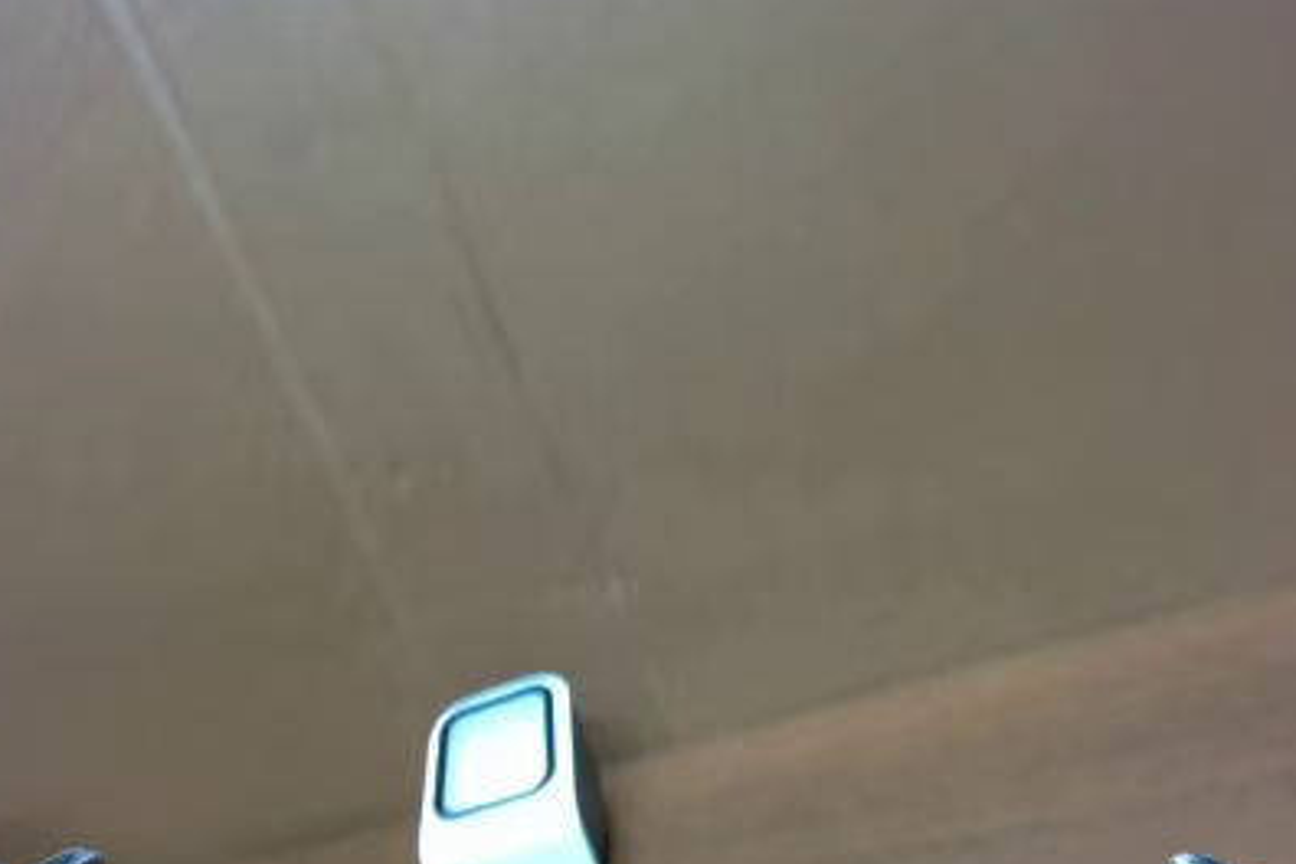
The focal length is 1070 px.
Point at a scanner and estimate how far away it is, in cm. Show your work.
Position in the image: (505, 813)
Endpoints: (419, 828), (593, 793)
Size in pixels = √((593 − 419)² + (828 − 793)²) = 177 px
Physical size ≈ 9.3 cm
Depth = focal length × physical size / size in pixels = 1070 × 9.3 / 177 = 56.2 cm
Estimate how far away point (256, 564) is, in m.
0.70
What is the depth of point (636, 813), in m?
0.62
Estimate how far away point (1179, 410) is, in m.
0.57
